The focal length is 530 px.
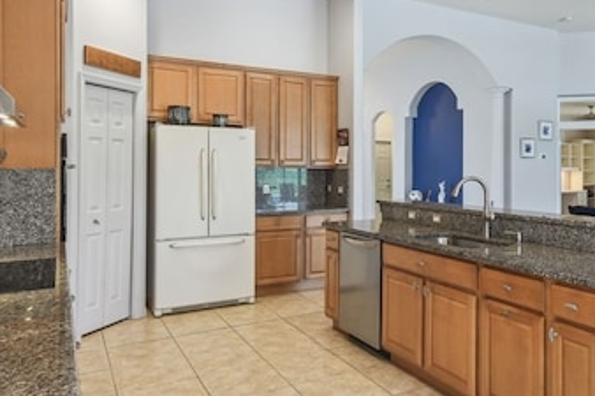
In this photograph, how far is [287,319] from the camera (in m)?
4.91

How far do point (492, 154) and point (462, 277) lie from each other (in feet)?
16.4

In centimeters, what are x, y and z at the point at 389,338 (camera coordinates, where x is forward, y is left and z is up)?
(360, -65, -97)

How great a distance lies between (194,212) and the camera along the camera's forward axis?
5.20 metres

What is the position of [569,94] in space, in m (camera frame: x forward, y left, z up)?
(7.45, -4.18, 1.60)

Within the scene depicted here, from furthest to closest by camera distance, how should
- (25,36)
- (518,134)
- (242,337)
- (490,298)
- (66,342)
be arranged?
(518,134) → (242,337) → (25,36) → (490,298) → (66,342)

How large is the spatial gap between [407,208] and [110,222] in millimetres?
2568

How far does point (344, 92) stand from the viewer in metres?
5.86

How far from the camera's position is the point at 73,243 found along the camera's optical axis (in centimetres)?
451

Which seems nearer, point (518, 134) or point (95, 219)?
point (95, 219)

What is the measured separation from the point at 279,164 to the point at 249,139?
60 cm

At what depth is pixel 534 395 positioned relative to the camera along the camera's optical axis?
2.34 metres

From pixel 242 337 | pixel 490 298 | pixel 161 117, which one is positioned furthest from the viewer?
pixel 161 117

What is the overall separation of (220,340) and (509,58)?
17.9ft

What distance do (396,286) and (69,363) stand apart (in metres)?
2.40

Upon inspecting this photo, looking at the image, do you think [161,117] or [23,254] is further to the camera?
[161,117]

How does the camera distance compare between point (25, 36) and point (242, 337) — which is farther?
point (242, 337)

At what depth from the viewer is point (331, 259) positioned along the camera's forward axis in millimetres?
4422

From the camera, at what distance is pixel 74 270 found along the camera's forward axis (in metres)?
4.51

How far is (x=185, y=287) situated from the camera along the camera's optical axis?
17.1ft

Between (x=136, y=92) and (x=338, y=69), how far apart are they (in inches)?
84.4

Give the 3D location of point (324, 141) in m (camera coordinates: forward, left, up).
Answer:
(5.98, -0.34, 0.64)

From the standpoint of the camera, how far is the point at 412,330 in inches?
131
